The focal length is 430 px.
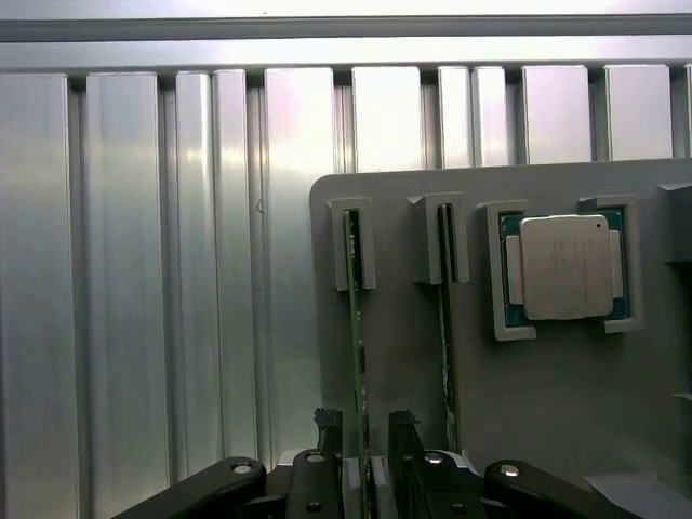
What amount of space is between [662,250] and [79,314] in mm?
264

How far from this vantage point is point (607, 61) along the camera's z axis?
0.653ft

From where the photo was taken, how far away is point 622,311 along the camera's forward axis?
17.9 centimetres

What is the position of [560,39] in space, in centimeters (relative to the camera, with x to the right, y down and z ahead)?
(10.2, -10.6, 19.9)

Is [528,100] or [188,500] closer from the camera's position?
[188,500]

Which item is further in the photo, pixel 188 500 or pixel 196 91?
pixel 196 91

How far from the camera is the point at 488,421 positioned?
0.612 ft

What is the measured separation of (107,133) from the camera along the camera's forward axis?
0.19 meters

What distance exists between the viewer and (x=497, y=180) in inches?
7.44

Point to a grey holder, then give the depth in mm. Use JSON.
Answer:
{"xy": [540, 411], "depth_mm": 188}

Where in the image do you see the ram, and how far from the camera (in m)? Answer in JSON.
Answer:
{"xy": [355, 315], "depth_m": 0.164}

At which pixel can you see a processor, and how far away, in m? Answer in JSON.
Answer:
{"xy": [567, 268], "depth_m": 0.174}

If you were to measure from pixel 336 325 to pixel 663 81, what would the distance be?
193 millimetres

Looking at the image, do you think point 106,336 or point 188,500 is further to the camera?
point 106,336

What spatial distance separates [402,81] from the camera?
0.20 metres

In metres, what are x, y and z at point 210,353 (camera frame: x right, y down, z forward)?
(-0.060, 0.040, 0.190)

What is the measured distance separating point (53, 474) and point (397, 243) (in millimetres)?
182

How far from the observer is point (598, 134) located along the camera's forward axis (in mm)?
201

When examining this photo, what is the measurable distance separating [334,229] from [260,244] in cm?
4.4

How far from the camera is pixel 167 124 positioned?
19.4cm
